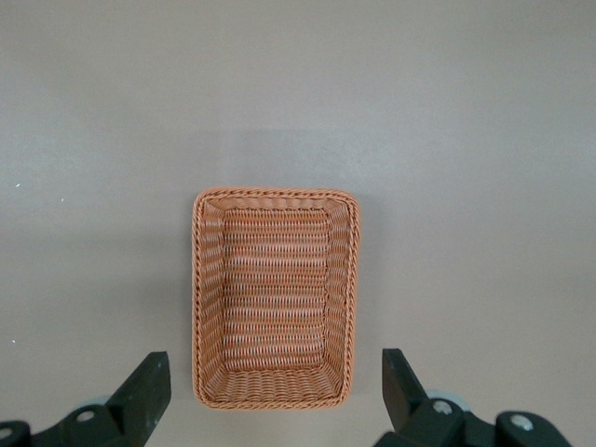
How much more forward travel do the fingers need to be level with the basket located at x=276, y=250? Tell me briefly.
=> 16.8 inches from the fingertips.
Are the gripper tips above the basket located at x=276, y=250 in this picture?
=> No.
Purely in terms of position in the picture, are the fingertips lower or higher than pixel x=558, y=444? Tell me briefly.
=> The fingertips are higher in the picture.
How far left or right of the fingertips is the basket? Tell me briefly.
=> 1.0 inches to the left.
